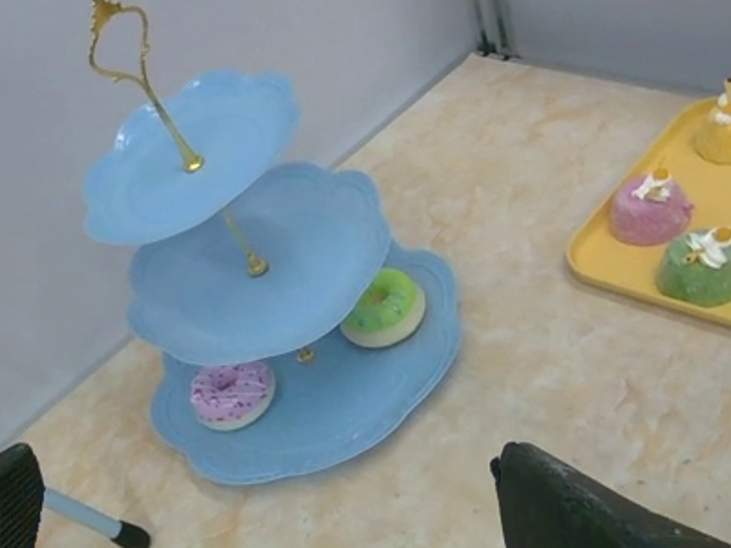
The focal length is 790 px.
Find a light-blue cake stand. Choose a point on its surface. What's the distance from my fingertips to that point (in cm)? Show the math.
Where the fingertips would meet: at (268, 463), depth ≈ 14.9 cm
Light-blue cake stand: at (214, 315), depth ≈ 55.3 cm
Ahead = object depth - fingertip depth = 55.3 - 14.9 = 40.4 cm
Right of the fingertips ≈ -3.8 cm
Down from the fingertips ≈ -5.1 cm
Distance = sqrt(ahead^2 + right^2 + down^2) = sqrt(40.4^2 + (-3.8)^2 + (-5.1)^2) = 40.9 cm
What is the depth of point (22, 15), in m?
0.619
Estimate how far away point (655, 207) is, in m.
0.566
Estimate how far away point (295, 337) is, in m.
0.509
